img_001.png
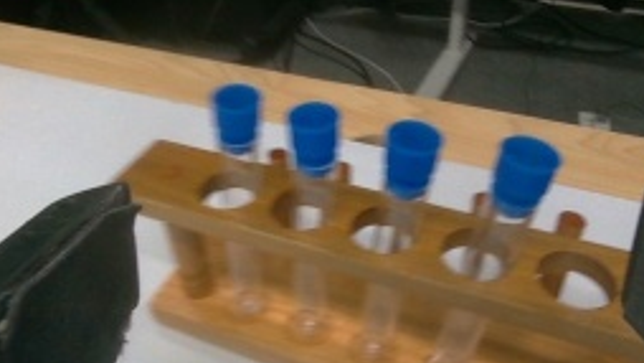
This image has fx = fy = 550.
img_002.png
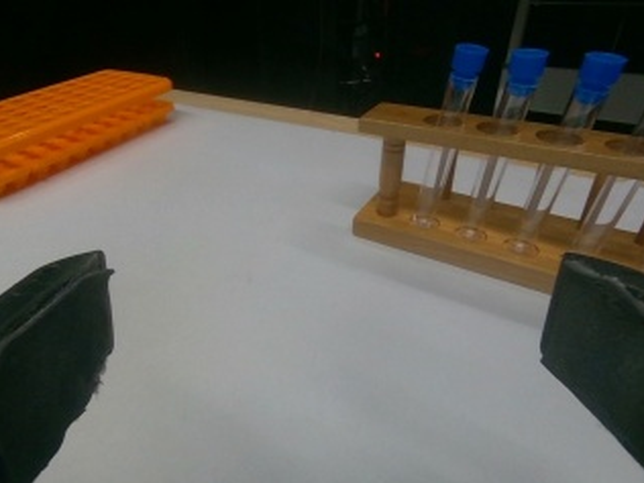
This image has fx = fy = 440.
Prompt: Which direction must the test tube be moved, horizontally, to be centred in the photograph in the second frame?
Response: left

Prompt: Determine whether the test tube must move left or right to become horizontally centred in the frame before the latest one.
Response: left

